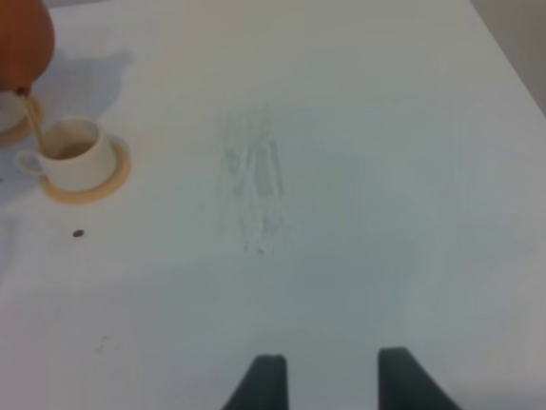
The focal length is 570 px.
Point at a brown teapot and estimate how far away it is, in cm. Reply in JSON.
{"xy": [26, 26], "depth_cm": 40.0}
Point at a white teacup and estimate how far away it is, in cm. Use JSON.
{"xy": [77, 162], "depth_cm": 44.0}
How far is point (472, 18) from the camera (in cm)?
62.4
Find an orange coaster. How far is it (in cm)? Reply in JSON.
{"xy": [112, 185], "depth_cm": 47.8}
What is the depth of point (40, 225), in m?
0.459
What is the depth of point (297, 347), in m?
0.385
